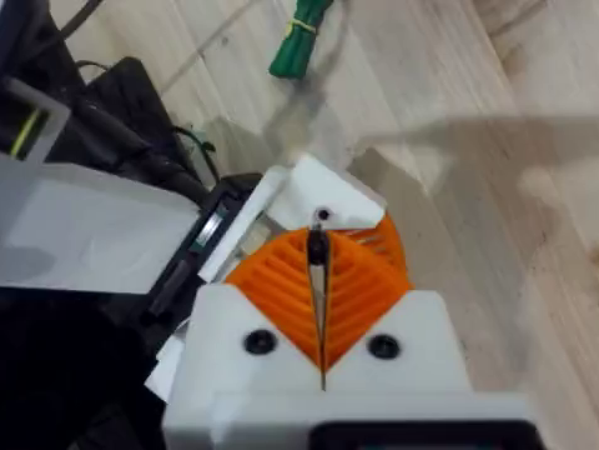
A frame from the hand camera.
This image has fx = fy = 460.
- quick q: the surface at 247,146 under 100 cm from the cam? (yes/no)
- yes
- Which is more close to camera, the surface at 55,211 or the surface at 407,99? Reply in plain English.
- It looks like the surface at 55,211 is nearer.
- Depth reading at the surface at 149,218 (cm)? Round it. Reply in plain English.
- Its depth is about 22 cm.
